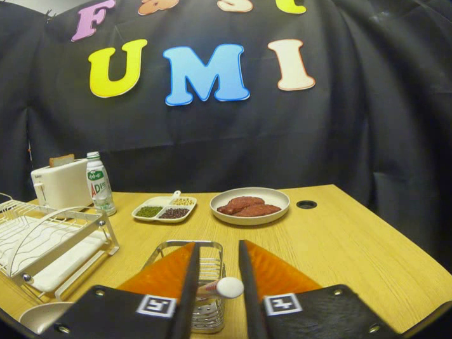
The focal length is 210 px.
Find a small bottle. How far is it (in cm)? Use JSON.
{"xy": [96, 172], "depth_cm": 46.7}
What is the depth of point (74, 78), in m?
0.73
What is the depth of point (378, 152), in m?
0.66
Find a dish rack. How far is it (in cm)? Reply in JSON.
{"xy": [73, 239], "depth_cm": 23.0}
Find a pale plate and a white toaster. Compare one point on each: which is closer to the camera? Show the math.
Pale plate: pixel (274, 197), depth ≈ 53.5 cm
White toaster: pixel (59, 181), depth ≈ 42.6 cm
Comparison: 42.6 < 53.5
Answer: white toaster
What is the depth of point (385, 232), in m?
0.28
